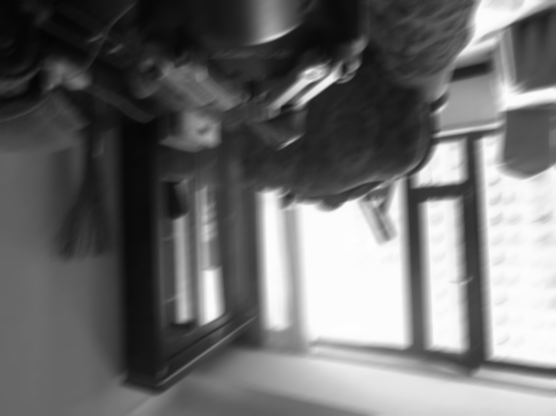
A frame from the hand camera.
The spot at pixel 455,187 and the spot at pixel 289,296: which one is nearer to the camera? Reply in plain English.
Looks like the spot at pixel 455,187.
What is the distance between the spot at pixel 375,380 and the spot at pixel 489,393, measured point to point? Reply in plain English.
~3.3 ft
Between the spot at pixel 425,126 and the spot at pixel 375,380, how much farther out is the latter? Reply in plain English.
Close to 5.3 ft.
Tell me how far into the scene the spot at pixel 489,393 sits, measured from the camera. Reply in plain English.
It's 8.5 ft away.
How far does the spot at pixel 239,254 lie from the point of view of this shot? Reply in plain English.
Close to 11.1 ft.
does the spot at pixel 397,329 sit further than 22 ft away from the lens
nope
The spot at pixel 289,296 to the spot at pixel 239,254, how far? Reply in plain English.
Roughly 2.6 ft in a straight line.
